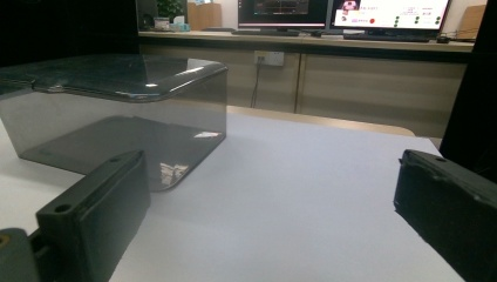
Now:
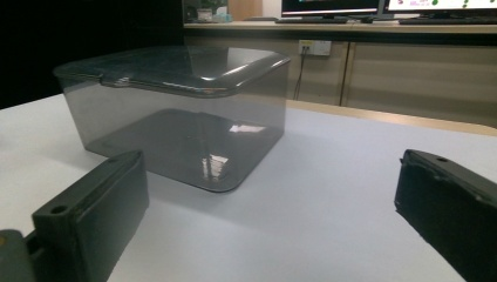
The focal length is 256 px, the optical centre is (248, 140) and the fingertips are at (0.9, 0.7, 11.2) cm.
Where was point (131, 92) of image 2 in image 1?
[68, 98]
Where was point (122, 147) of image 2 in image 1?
[62, 154]
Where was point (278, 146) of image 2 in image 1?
[220, 148]
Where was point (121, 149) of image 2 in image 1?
[61, 156]
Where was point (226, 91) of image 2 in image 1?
[159, 96]
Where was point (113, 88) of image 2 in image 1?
[47, 94]
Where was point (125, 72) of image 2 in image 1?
[59, 78]
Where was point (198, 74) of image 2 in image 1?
[134, 81]
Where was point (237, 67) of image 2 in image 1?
[174, 74]
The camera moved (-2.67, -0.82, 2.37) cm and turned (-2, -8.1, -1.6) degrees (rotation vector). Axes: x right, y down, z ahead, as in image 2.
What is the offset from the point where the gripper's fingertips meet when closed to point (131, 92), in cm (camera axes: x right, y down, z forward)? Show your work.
Same point in image 1: (68, 98)
Lens distortion: small, but there's too little parallax to triangulate reliably
Estimated depth ≈ 23.1 cm
Right of the camera = (x - centre x) · depth / focal length = (131 - 248) · 23.1 / 256 = -10.6 cm
Down from the camera = (y - centre y) · depth / focal length = (92 - 140) · 23.1 / 256 = -4.3 cm
From the fingertips = (right, down, depth) - fingertips = (-10.6, -4.3, 23.1) - (0.9, 0.7, 11.2) = (-11.5, -5.0, 11.9) cm
Would closing now pinch that exact spot? no
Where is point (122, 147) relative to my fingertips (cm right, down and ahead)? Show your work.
Same point in image 1: (62, 154)
Lens distortion: small, but there's too little parallax to triangulate reliably
Estimated depth ≈ 27.9 cm
Right of the camera = (x - centre x) · depth / focal length = (122 - 248) · 27.9 / 256 = -13.7 cm
Down from the camera = (y - centre y) · depth / focal length = (147 - 140) · 27.9 / 256 = 0.8 cm
From the fingertips = (right, down, depth) - fingertips = (-13.7, 0.8, 27.9) - (0.9, 0.7, 11.2) = (-14.6, 0.1, 16.7) cm
Would closing now pinch that exact spot? no
